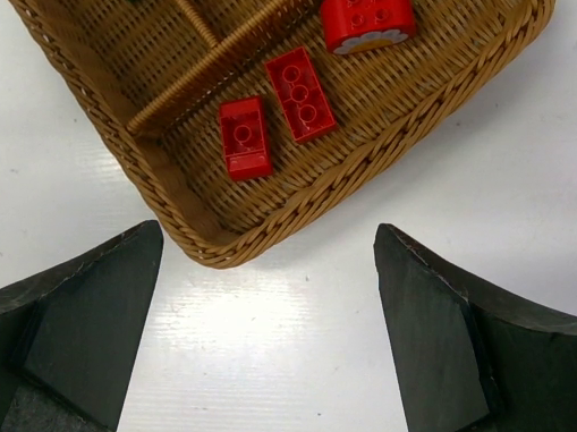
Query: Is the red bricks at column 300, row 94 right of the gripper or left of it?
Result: right
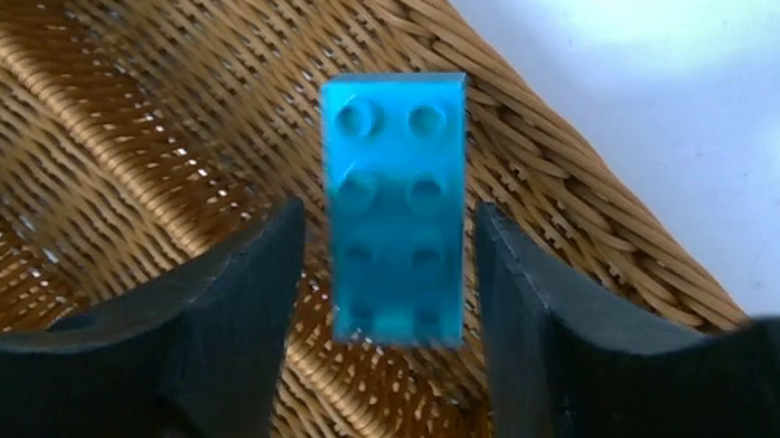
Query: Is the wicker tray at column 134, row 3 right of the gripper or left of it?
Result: left
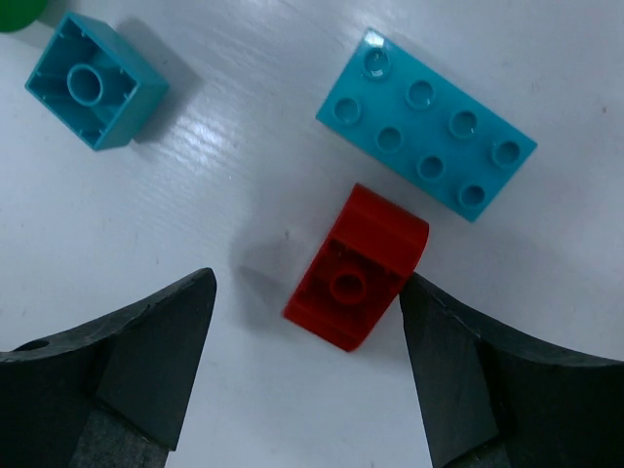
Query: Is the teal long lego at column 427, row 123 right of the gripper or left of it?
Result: right
